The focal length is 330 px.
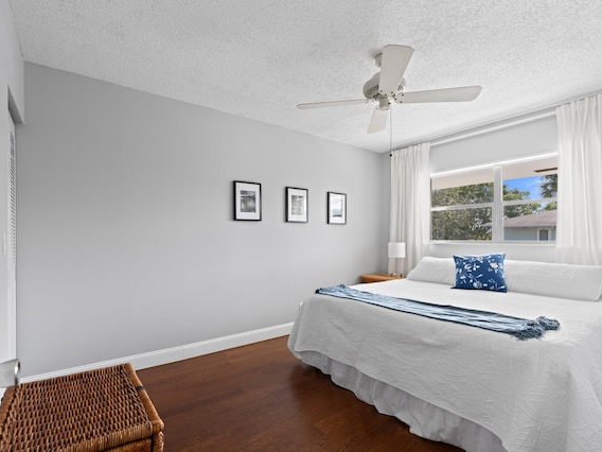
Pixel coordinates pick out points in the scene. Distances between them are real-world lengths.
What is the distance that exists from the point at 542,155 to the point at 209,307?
3774 millimetres

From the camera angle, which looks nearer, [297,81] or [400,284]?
[297,81]

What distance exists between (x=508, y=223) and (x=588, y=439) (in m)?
2.80

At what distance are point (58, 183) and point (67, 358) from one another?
1.38 meters

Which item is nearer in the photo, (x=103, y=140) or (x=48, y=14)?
(x=48, y=14)

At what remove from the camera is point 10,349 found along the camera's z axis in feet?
6.76

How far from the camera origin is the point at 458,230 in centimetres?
426

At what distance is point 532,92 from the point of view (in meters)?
3.03

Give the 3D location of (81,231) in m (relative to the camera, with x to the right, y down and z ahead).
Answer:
(-1.79, 0.05, 2.65)

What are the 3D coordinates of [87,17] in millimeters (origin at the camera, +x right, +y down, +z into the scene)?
(-1300, -1267, 1986)

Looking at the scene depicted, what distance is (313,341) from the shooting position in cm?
276

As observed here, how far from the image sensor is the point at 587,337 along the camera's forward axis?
70.2 inches

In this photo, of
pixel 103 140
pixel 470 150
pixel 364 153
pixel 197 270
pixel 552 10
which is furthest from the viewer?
pixel 364 153

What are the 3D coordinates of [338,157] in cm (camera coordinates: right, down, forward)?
(51, -94, 455)

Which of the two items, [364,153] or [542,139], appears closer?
[542,139]

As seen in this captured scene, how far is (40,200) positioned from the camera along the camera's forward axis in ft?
8.14

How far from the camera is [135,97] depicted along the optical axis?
2.93 m

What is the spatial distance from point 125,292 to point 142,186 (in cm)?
95

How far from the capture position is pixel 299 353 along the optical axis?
2907 millimetres

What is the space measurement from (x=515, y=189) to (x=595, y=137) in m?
0.84

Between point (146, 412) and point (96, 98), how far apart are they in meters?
2.57

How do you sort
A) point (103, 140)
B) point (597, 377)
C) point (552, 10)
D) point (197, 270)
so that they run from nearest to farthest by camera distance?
point (597, 377), point (552, 10), point (103, 140), point (197, 270)

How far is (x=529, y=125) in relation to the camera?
3.58 metres
